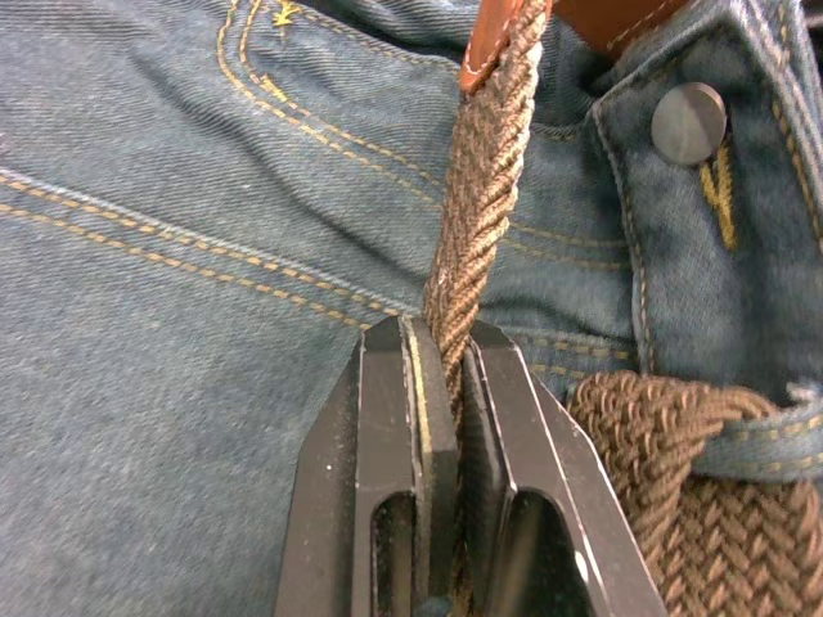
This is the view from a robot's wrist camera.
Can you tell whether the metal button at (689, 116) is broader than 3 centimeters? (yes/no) no
